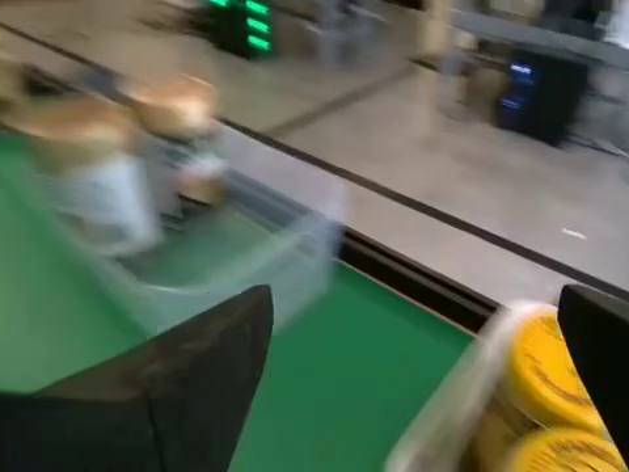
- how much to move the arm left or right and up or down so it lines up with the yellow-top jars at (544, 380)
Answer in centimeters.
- Right 5.1 centimeters, down 4.9 centimeters
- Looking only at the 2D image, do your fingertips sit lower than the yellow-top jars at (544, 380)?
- No
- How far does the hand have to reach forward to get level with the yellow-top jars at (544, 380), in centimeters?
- About 3.0 centimeters
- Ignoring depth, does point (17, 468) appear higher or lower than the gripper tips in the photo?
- Lower
